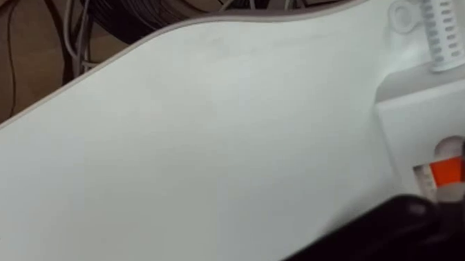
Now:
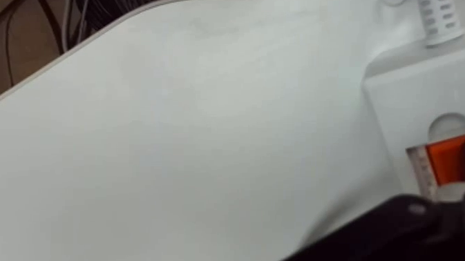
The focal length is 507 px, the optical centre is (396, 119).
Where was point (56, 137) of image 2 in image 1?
[82, 146]
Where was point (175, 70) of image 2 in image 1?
[196, 86]
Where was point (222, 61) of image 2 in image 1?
[241, 79]
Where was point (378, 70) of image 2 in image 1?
[388, 94]
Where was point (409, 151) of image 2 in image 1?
[415, 169]
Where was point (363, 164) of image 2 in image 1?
[370, 176]
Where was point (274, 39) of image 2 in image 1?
[290, 60]
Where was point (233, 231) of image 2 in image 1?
[247, 236]
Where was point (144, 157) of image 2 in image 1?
[165, 166]
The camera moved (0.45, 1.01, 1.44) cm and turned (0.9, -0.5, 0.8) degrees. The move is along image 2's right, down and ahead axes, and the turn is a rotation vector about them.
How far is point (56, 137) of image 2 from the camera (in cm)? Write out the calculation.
In image 1: (82, 146)
Lens distortion: small
With the camera's turn undone = (82, 146) rotated by (-0.9, 0.5, -0.8) degrees = (88, 158)
Shift in x = 88 − 56 = 32 px
Pixels from centre = 88 − 396 = -308 px
Depth = (focal length × move right − pixels from centre × move ahead) ÷ shift = (507 × 0.45 − (-308) × 1.44) ÷ 32 = (228.15 − (-443.52)) ÷ 32 = 671.67 ÷ 32 = 21.0 cm
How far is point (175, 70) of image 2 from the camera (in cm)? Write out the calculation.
In image 1: (196, 86)
Lens distortion: small
With the camera's turn undone = (196, 86) rotated by (-0.9, 0.5, -0.8) degrees = (201, 97)
Shift in y = 97 − 70 = 27 px
Pixels from centre = 97 − 119 = -22 px
Depth = (focal length × move down − pixels from centre × move ahead) ÷ shift = (507 × 1.01 − (-22) × 1.44) ÷ 27 = (512.07 − (-31.68)) ÷ 27 = 543.75 ÷ 27 = 20.1 cm
